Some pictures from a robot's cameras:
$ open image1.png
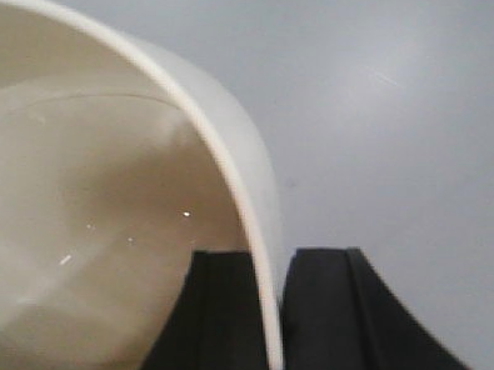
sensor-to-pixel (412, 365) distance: 82 mm.
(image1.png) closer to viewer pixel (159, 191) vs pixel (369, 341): Pixel (369, 341).
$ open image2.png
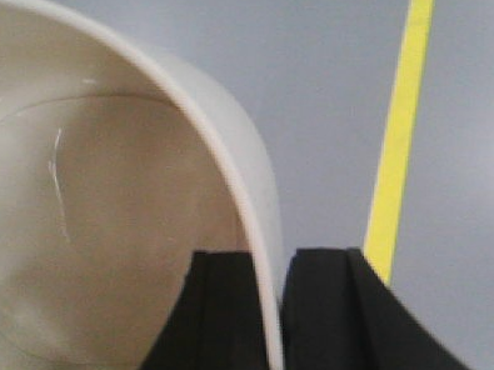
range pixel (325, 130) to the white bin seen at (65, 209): 1050 mm.
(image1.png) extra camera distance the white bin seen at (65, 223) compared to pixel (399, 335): 111 mm.
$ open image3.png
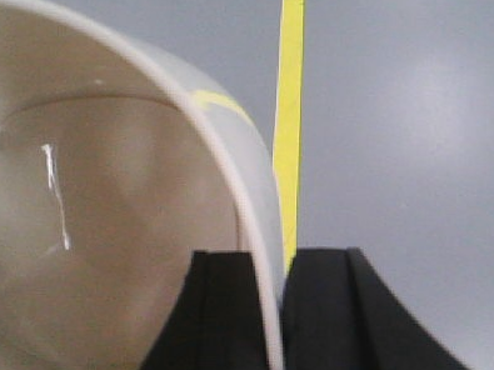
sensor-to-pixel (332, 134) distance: 1338 mm.
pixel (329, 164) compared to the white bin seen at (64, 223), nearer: The white bin seen at (64, 223).
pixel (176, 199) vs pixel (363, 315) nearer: Pixel (363, 315).
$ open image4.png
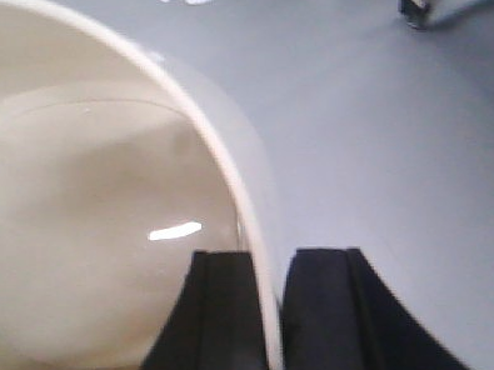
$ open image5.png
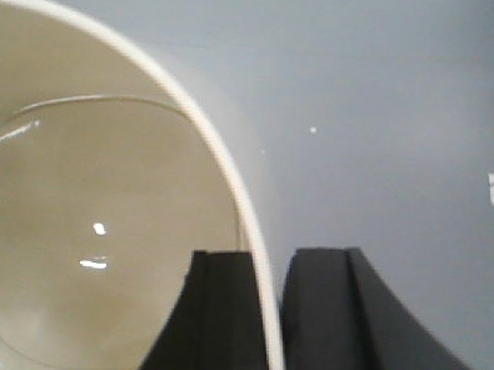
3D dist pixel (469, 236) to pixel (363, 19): 634 mm.
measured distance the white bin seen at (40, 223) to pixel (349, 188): 1096 mm.
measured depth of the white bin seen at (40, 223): 192 mm.
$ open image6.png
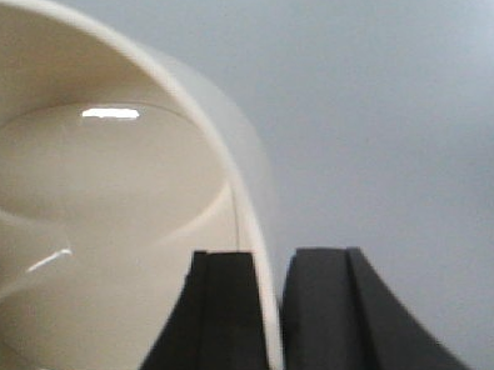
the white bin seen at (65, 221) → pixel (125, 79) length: 61 mm.
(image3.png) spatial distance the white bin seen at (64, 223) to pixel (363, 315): 136 mm.
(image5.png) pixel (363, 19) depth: 1509 mm.
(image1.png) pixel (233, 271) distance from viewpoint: 107 mm.
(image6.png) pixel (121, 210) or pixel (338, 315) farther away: Pixel (121, 210).
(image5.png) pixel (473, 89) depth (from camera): 1334 mm.
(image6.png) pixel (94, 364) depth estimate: 212 mm.
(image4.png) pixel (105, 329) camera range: 221 mm.
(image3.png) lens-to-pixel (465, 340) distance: 1100 mm.
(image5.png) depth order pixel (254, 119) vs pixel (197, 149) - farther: Pixel (254, 119).
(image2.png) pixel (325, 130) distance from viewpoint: 1239 mm.
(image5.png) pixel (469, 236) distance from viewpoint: 1155 mm.
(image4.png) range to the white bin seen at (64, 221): 226 mm.
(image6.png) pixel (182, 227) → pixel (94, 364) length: 56 mm.
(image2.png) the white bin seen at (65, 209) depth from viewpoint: 219 mm.
